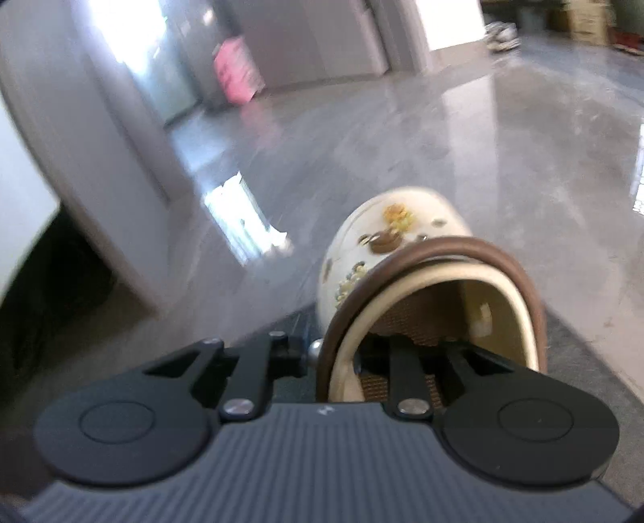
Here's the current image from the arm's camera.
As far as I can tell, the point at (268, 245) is thirty centimetres from the camera.
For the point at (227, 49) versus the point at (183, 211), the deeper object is the point at (227, 49).
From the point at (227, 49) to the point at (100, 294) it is one hundred thirty-one centimetres.
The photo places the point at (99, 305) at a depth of thirty-two centimetres.
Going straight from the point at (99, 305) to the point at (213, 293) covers twenty-two centimetres.
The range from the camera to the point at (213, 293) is twenty-seven centimetres.
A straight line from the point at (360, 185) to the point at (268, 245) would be thirteen centimetres long.
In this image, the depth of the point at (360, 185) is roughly thirty-four centimetres.
